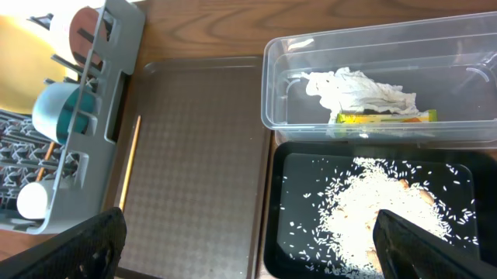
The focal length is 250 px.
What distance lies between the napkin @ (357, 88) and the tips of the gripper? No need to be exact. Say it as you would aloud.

thirty-four centimetres

